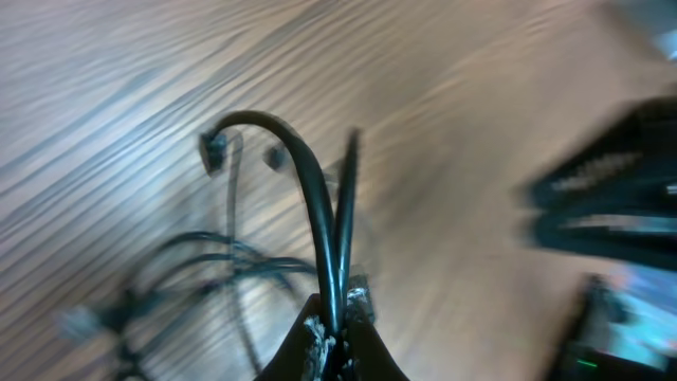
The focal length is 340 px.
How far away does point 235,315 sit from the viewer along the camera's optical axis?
23.4 centimetres

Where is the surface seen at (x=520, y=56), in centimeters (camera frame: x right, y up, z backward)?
(24.5, 18.3, -46.3)

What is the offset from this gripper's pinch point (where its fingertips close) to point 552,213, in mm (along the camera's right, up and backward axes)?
(101, 23, -66)

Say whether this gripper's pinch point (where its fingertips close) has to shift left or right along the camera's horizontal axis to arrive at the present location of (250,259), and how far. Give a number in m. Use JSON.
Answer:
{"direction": "left", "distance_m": 0.063}

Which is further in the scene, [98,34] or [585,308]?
[585,308]

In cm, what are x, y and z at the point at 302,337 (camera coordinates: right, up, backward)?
(-0.8, -2.9, -6.8)

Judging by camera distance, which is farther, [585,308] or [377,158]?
[585,308]

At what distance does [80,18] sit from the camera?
20.6 cm

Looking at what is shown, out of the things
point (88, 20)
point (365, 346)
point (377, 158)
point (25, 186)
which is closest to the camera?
point (365, 346)

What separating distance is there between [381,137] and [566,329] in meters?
0.370

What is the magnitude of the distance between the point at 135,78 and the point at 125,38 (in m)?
0.026

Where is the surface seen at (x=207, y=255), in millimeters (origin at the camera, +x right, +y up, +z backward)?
(-88, -43, -229)

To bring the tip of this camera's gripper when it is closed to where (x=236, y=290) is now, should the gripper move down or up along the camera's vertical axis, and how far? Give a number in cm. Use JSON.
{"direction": "down", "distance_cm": 3.5}

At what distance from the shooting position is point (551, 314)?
43.4 cm

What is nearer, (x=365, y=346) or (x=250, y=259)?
(x=365, y=346)

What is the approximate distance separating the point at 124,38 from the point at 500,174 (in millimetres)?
390

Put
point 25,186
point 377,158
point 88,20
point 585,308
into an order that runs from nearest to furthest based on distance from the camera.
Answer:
point 25,186
point 88,20
point 377,158
point 585,308

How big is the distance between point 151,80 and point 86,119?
0.149 feet

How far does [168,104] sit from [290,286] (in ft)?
0.501

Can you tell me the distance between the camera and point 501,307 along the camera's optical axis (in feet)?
1.260

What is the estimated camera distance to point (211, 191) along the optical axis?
234 millimetres

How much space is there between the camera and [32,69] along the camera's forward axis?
0.191m

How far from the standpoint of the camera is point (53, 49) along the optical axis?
0.197m

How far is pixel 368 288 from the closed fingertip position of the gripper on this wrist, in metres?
0.206

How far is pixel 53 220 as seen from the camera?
0.619 ft

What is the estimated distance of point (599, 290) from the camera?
48.7cm

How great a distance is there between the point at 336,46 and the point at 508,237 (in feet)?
0.952
